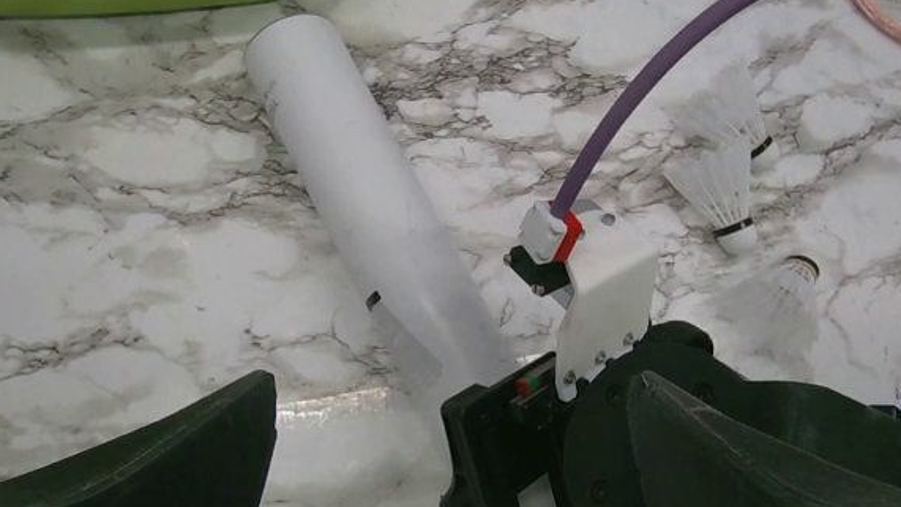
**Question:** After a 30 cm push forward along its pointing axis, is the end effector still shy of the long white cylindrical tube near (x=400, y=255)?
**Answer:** no

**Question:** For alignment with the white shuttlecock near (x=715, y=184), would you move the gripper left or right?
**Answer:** right

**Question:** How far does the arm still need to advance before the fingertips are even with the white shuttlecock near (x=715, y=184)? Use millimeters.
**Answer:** 254 mm

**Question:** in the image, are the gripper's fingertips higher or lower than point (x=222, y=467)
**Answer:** higher

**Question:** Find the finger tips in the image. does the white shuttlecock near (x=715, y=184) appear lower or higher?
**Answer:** higher

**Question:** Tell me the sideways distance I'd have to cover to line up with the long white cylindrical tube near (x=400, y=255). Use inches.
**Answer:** left by 1.5 in

